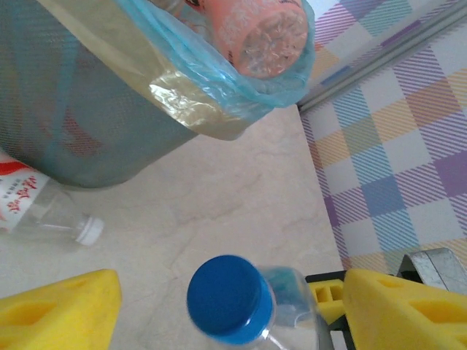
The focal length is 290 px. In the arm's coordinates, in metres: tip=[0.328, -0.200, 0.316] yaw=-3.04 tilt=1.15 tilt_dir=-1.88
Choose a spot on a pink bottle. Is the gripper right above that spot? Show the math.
Pink bottle: at (260, 34)
Where the gripper would land: (32, 326)
Gap right in the image ≈ 0.026 m
Gap up in the image ≈ 0.159 m
Image right, in the arm's axes = (cos(yaw), sin(yaw)) = (cos(-3.04), sin(-3.04)) = (-0.995, -0.101)
Image up, in the arm's axes = (-sin(yaw), cos(yaw)) = (0.101, -0.995)
Move = gap right * image right + gap up * image up = 0.026 * (-0.995, -0.101) + 0.159 * (0.101, -0.995) = (-0.010, -0.161) m
New position = tip + move = (0.328, -0.200) + (-0.010, -0.161) = (0.318, -0.361) m
Distance to move = sqrt((-0.010)^2 + (-0.161)^2) = 0.161 m
Lined up (within 0.02 m)? 0.161 >= 0.02, so no
